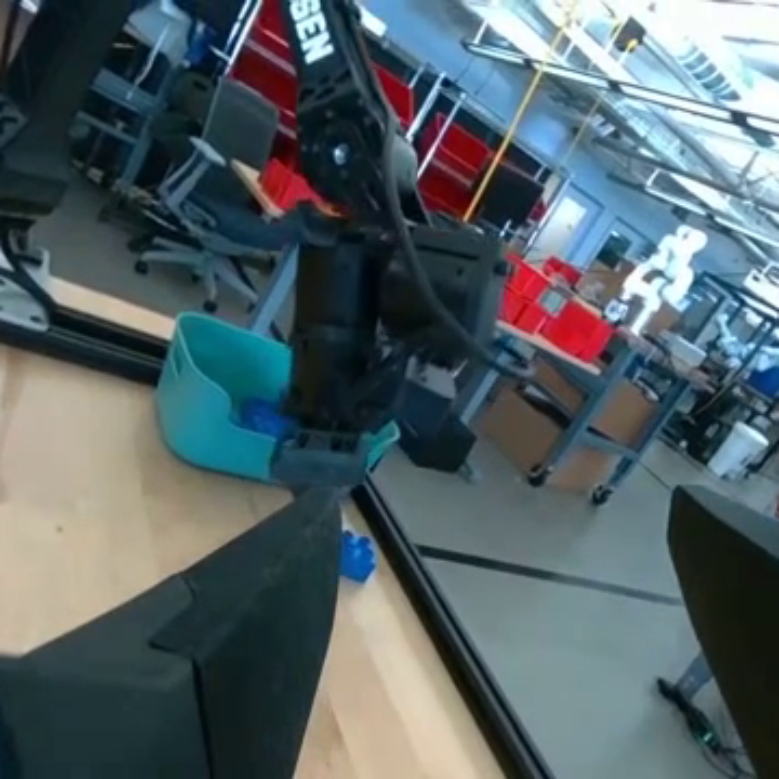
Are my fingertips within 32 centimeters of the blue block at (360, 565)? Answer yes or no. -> no
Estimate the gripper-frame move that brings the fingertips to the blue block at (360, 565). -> left by 7.1 centimeters, down by 25.1 centimeters, forward by 35.5 centimeters
